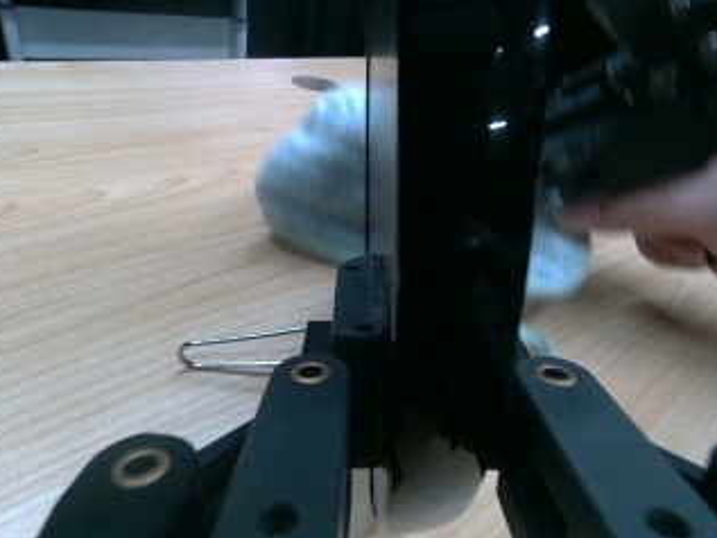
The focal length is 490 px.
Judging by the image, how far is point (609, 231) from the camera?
21.5 centimetres

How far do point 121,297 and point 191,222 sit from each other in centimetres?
6.7

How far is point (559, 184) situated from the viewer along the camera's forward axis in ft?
0.647

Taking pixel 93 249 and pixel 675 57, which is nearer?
pixel 675 57

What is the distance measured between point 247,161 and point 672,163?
25.1 cm

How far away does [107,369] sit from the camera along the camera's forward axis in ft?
0.595

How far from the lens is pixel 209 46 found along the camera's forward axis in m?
1.624

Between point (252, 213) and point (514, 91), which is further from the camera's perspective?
point (252, 213)

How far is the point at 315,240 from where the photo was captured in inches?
10.08

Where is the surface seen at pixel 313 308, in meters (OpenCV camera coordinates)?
(-0.021, 0.019, 0.230)

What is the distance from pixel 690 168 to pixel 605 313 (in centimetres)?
10.7

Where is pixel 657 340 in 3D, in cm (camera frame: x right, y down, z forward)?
(15.8, 3.8, 26.0)

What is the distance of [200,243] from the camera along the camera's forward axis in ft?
0.832

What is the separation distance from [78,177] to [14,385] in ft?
0.504

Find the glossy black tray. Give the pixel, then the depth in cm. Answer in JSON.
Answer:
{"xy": [462, 168], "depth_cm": 5.6}

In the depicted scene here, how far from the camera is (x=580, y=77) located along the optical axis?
23.4 centimetres

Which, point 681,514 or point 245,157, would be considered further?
point 245,157

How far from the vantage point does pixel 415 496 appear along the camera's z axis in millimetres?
76
